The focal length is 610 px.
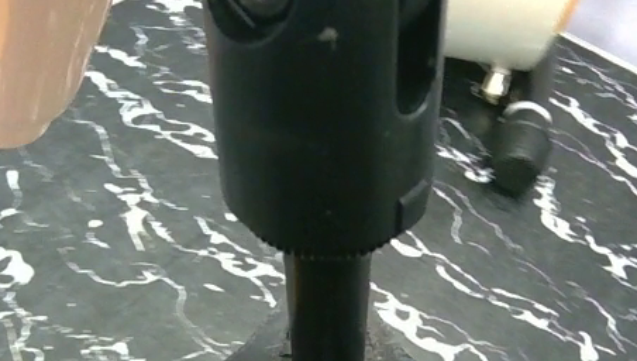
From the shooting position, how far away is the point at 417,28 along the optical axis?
7.0 centimetres

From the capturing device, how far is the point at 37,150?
0.453 m

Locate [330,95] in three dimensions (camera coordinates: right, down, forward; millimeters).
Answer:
(1, -9, 69)

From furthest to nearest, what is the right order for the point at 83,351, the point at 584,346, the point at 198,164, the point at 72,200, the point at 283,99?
1. the point at 198,164
2. the point at 72,200
3. the point at 584,346
4. the point at 83,351
5. the point at 283,99

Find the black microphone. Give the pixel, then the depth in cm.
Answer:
(520, 147), 45.1 cm

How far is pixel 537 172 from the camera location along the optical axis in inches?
17.67

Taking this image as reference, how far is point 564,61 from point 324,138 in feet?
1.957

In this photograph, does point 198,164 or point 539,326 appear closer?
point 539,326

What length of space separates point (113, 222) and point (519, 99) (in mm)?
331

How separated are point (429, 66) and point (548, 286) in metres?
0.381

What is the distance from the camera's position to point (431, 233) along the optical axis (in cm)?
43.7

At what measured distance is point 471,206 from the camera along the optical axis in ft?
1.504

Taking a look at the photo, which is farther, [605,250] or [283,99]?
[605,250]

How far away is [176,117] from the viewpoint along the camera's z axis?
49.0 centimetres

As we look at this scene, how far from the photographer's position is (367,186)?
7.4 cm

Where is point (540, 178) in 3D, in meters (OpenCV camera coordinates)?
(0.179, -0.001, 0.487)

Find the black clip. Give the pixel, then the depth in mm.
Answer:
(323, 65), 67 mm

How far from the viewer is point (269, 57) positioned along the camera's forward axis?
0.222 feet
